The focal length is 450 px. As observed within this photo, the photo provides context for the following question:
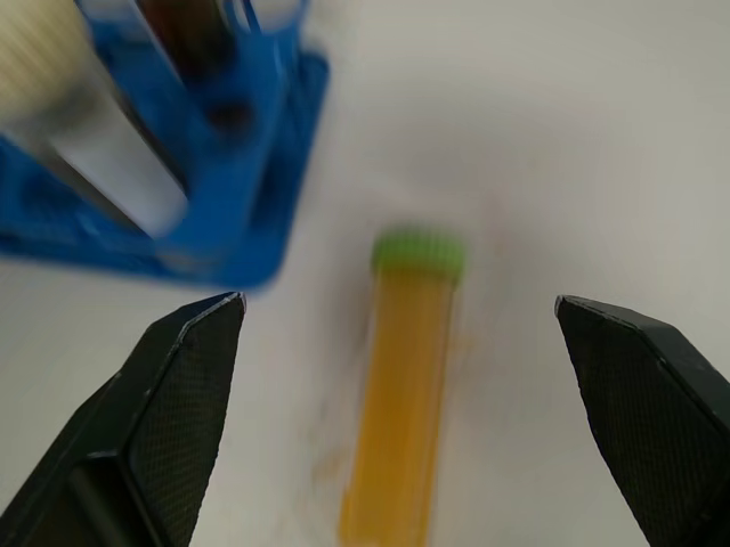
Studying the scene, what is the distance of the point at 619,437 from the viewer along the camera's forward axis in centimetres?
7.7

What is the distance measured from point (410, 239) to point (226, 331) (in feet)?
0.336

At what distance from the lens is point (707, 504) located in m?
0.061

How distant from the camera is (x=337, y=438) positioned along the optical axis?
171mm

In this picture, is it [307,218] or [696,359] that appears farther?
[307,218]

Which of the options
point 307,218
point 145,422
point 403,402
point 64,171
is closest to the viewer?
point 145,422

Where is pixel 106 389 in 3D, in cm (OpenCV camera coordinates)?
(-3.5, 1.6, 6.2)

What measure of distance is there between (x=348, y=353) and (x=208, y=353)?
0.339ft

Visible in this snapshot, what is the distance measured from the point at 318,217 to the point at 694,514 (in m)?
0.163

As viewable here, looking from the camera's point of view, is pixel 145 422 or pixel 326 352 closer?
pixel 145 422

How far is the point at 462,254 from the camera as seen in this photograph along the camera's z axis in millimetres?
182

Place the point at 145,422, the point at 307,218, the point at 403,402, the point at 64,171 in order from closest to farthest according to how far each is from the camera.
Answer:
the point at 145,422 → the point at 64,171 → the point at 403,402 → the point at 307,218

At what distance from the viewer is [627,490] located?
74 mm

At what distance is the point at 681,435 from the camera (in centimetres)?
6.3

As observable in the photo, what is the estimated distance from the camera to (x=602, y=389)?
8.3 cm

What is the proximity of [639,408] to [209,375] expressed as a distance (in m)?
0.072

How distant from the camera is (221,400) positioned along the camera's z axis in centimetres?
8.5

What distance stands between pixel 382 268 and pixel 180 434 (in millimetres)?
118

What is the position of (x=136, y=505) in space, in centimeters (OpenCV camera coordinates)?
(-2.9, 3.0, 5.8)

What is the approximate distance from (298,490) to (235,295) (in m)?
0.104

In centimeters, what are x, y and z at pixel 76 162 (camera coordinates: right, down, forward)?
(-7.3, -2.9, 11.5)

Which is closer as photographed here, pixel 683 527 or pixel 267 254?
pixel 683 527

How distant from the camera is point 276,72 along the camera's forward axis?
0.167 m
